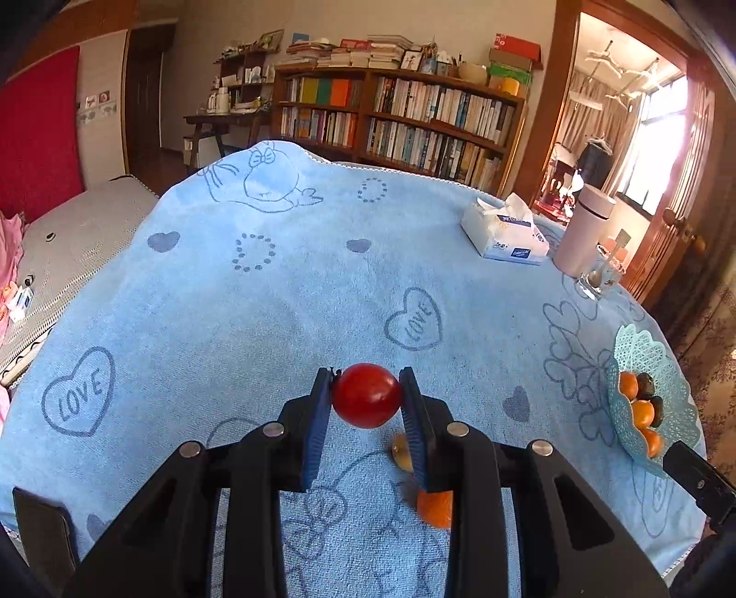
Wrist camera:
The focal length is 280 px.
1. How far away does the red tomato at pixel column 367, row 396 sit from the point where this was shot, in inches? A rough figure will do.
4 inches
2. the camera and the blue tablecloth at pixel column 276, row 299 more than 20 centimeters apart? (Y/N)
Y
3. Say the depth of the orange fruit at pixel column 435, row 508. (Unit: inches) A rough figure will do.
5 inches
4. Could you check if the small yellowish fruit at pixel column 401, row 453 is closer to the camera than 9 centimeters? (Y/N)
N
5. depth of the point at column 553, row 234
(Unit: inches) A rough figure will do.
19 inches
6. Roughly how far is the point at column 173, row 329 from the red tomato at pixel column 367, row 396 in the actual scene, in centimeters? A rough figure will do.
18 centimeters
